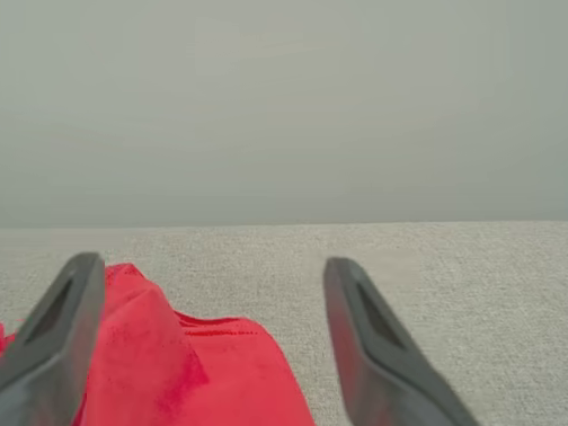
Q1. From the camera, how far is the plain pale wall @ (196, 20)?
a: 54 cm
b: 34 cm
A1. a

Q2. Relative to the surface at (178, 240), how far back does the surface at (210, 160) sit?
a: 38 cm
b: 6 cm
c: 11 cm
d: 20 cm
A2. d

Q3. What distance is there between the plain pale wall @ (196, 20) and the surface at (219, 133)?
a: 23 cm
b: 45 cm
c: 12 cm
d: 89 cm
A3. c

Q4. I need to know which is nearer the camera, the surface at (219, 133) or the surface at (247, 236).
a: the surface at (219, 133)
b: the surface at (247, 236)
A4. b

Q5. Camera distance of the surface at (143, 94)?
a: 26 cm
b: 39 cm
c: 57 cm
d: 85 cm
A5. c

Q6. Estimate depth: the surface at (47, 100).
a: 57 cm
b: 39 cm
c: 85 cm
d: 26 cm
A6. a

